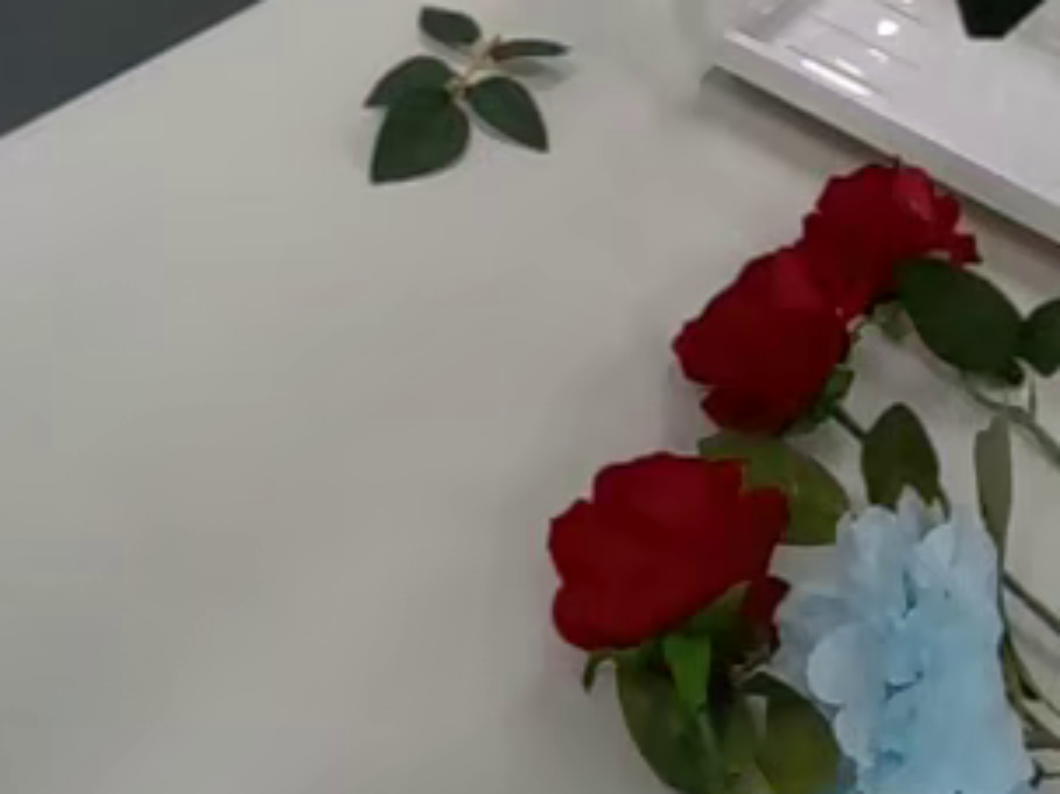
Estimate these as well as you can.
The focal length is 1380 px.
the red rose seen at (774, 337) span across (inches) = 3
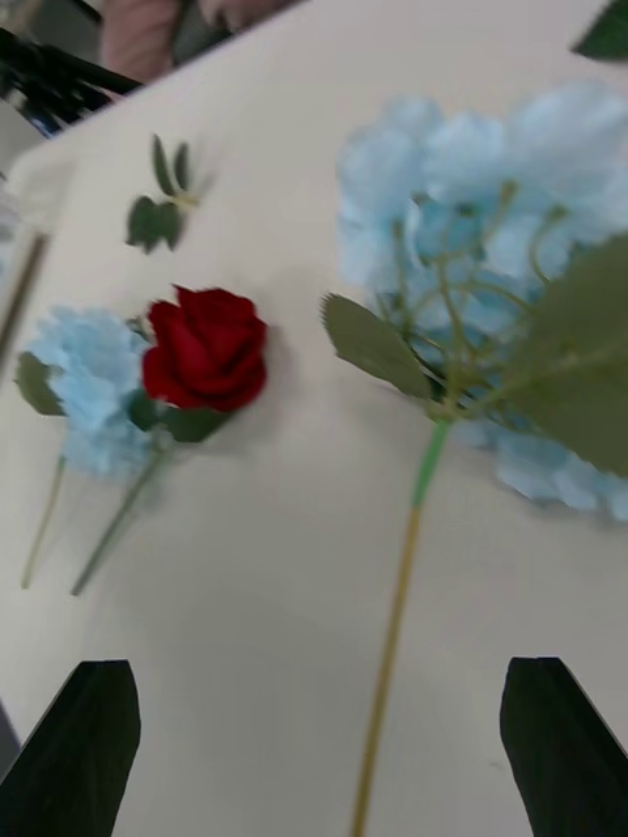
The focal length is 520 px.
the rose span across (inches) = 3
